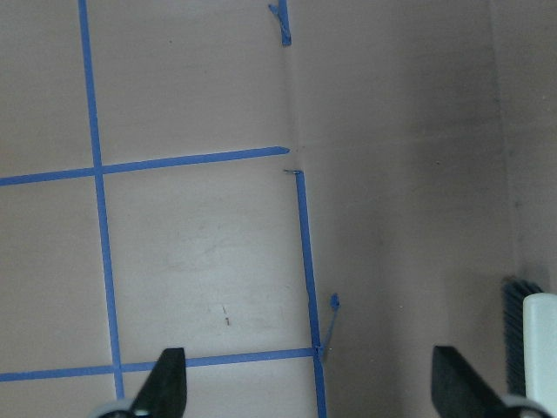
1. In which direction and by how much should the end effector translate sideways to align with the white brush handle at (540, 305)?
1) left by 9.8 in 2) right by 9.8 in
2)
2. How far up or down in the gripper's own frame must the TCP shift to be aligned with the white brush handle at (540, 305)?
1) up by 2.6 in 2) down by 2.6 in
2)
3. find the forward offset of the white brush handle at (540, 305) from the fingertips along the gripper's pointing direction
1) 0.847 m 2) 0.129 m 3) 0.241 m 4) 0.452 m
3)
